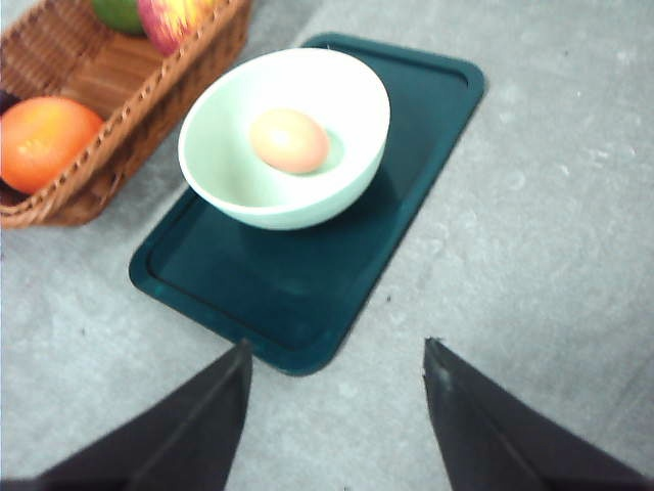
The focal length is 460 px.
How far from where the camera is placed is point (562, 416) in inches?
9.34

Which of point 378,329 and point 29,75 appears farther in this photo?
point 29,75

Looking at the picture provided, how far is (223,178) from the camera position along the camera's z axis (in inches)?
11.89

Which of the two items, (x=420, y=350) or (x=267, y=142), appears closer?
(x=420, y=350)

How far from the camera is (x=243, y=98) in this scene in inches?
12.44

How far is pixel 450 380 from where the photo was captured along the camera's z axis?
10.0 centimetres

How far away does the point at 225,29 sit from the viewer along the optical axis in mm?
377

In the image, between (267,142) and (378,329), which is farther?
(267,142)

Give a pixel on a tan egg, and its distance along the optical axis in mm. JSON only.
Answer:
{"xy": [291, 140], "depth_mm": 304}

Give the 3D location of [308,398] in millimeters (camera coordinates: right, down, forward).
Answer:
(-16, 88, 264)

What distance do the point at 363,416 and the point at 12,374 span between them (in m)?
0.234

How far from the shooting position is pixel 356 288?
0.285 m

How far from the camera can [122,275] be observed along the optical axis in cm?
32.8

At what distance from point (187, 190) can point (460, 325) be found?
8.66 inches

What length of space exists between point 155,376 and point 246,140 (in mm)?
166

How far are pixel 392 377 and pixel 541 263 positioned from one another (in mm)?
113

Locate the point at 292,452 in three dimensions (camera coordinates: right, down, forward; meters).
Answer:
(-0.023, 0.113, 0.252)

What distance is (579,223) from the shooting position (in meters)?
0.286
